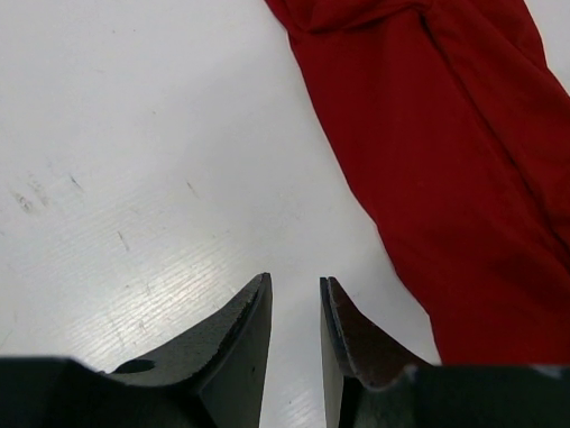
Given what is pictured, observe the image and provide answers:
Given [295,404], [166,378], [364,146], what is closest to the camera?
[166,378]

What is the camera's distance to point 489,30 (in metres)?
0.36

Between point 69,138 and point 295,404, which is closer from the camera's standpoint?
point 295,404

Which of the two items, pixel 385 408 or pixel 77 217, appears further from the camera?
pixel 77 217

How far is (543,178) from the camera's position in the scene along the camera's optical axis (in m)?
0.35

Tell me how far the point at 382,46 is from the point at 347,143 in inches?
3.43

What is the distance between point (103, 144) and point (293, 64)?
0.540 ft

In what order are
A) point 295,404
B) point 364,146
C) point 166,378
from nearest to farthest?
point 166,378 < point 295,404 < point 364,146

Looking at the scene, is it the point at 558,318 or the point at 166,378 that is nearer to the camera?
the point at 166,378

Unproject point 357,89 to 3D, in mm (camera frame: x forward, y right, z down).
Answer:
(354, 59, -100)

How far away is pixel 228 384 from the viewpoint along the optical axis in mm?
84

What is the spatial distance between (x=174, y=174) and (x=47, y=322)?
0.463 feet

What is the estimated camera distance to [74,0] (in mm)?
369

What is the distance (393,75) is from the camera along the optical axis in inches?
13.97

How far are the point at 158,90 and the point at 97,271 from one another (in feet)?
0.49

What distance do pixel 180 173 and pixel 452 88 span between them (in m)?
0.23

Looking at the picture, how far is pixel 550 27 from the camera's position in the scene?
395 millimetres

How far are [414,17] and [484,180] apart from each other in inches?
5.76

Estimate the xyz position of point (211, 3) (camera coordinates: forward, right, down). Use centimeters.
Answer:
(37.6, -6.1, -17.5)

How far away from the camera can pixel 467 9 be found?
1.192ft

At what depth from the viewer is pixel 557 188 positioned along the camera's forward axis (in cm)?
35.5

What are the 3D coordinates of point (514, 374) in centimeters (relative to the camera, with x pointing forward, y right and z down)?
(3.1, 1.7, 1.2)

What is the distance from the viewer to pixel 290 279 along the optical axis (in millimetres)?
338
